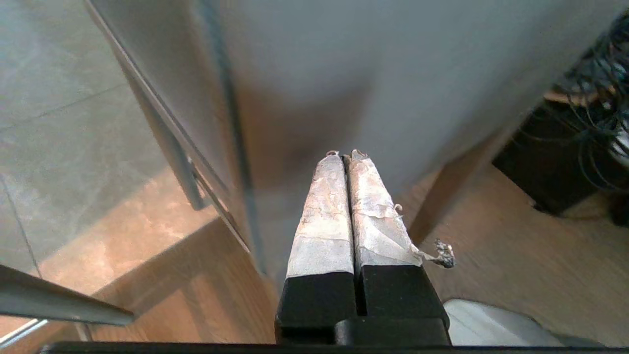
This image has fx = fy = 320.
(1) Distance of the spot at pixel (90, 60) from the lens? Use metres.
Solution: 1.123
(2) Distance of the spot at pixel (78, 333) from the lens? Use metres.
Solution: 0.676
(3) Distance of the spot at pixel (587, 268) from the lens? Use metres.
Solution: 0.893
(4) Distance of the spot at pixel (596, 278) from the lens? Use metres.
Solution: 0.880
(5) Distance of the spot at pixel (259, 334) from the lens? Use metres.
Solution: 0.709
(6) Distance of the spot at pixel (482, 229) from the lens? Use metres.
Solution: 0.926
